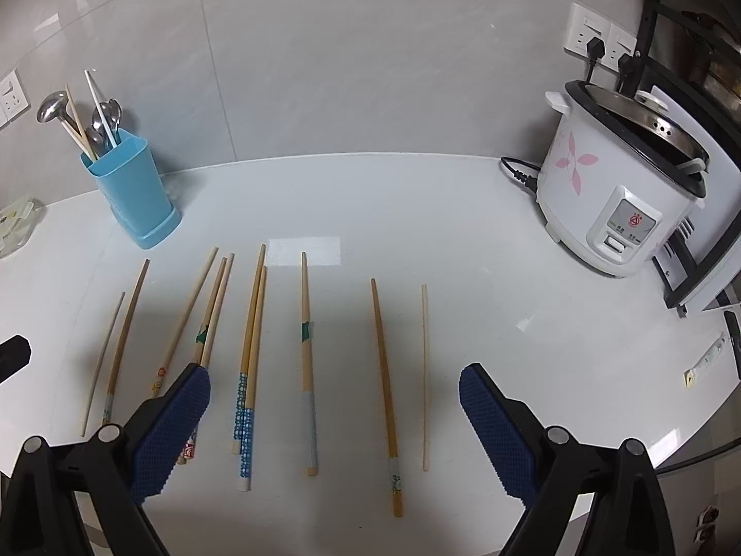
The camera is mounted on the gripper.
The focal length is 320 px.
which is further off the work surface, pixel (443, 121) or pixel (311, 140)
pixel (443, 121)

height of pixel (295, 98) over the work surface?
roughly 10.8 cm

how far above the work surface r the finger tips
roughly 16.2 cm

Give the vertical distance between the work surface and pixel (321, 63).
roughly 16.2 cm

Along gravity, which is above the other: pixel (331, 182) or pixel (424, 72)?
pixel (424, 72)

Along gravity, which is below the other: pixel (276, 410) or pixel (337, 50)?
pixel (276, 410)

